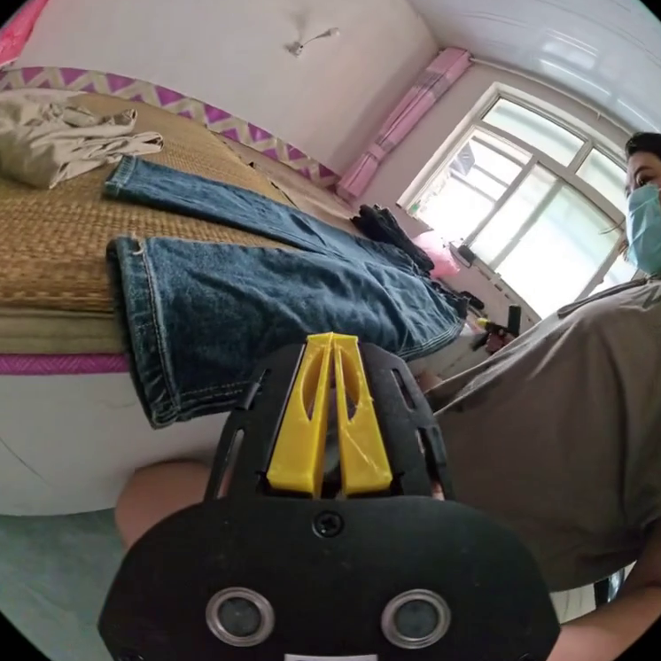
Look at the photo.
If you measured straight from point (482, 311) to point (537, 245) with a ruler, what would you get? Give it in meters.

About 0.861 meters.

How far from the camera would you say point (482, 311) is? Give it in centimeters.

About 194.7 centimeters.

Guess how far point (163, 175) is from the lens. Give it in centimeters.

About 34.2 centimeters.

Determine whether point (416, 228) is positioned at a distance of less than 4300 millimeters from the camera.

Yes.

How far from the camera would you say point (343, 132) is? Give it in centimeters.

About 234.4 centimeters.

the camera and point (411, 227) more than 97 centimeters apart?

Yes.

